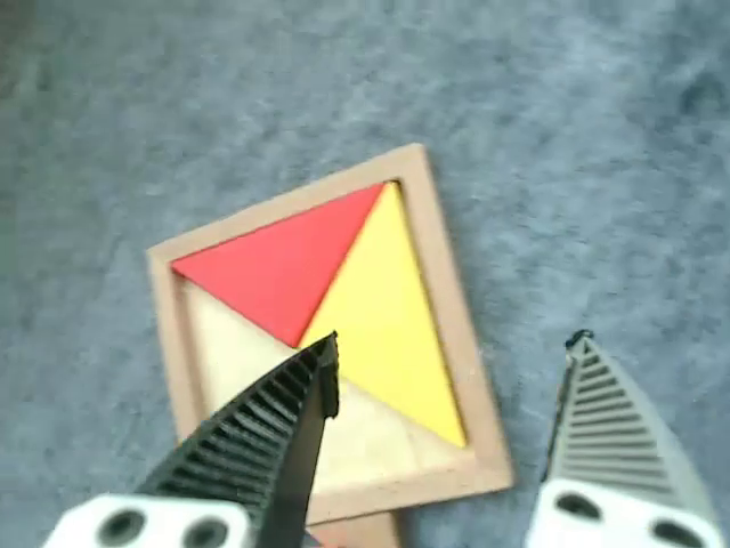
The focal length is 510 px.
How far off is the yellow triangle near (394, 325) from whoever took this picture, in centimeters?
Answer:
17.6 cm.
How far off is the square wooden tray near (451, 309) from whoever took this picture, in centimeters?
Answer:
17.2 cm.
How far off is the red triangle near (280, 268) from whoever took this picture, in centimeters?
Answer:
19.3 cm.
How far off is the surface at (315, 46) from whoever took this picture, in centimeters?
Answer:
20.9 cm.
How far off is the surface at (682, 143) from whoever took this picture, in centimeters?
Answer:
16.0 cm.
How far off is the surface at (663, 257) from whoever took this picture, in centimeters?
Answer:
15.9 cm.
